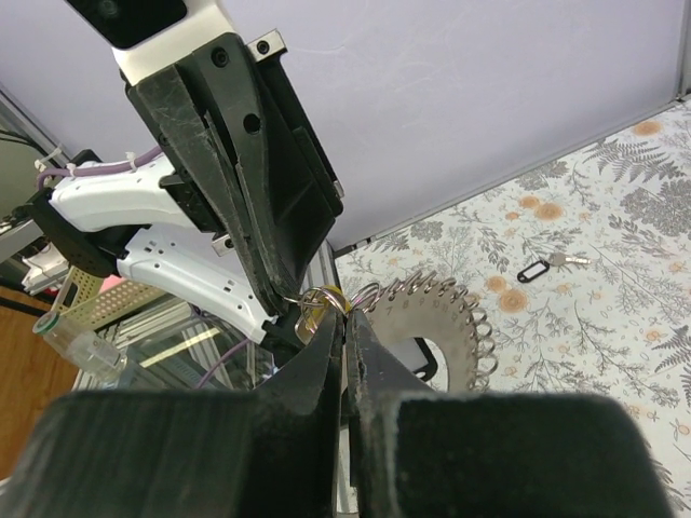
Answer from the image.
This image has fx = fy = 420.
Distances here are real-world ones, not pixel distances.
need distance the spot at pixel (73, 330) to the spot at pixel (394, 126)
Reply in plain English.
The distance separating the spot at pixel (73, 330) and the spot at pixel (394, 126) is roughly 675 mm.
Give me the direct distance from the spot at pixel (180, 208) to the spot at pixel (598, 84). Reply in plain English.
Going straight from the spot at pixel (180, 208) to the spot at pixel (598, 84) covers 741 mm.
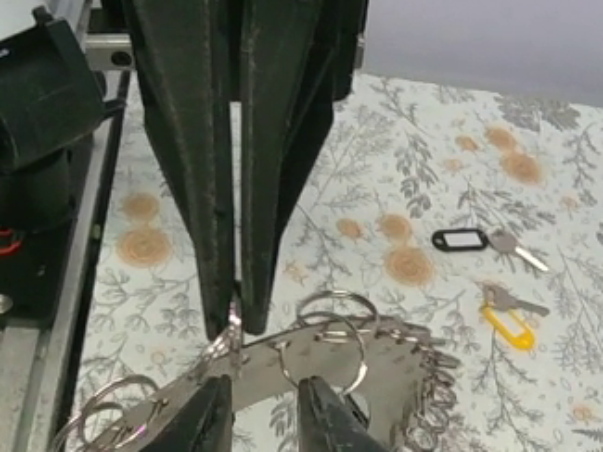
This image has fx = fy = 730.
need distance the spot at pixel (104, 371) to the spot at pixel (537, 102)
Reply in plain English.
The distance separating the spot at pixel (104, 371) and the spot at pixel (537, 102) is roughly 515 mm.
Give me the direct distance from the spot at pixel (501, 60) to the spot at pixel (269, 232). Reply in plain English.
Going straight from the spot at pixel (501, 60) to the spot at pixel (269, 232) covers 697 mm.
